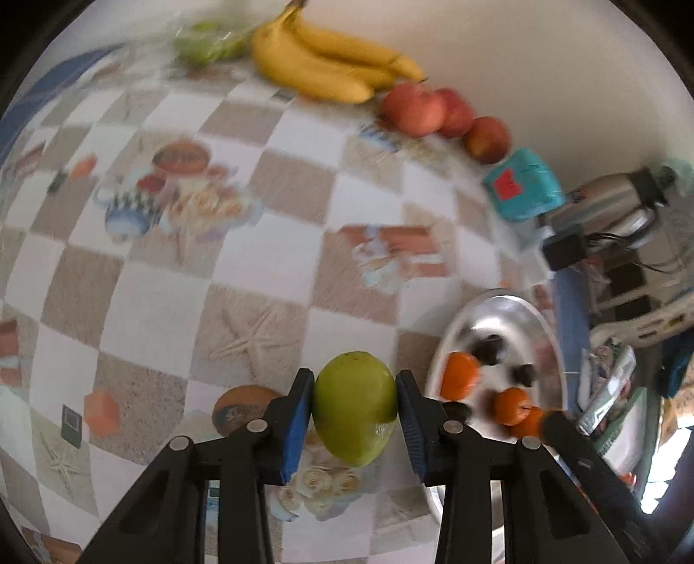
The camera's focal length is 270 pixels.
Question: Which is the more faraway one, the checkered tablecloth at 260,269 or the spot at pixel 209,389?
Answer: The checkered tablecloth at 260,269 lies farther out.

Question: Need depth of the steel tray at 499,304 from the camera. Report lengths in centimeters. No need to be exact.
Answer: About 21 cm from the camera.

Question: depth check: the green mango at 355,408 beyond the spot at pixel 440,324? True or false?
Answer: False

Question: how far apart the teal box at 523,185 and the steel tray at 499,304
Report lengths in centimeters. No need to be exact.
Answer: About 18 cm apart.

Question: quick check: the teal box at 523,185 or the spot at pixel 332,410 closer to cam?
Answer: The spot at pixel 332,410 is closest.

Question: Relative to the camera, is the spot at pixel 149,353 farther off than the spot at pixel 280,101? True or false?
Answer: False

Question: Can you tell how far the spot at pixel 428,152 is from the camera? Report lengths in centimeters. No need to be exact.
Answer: Maybe 27 cm.

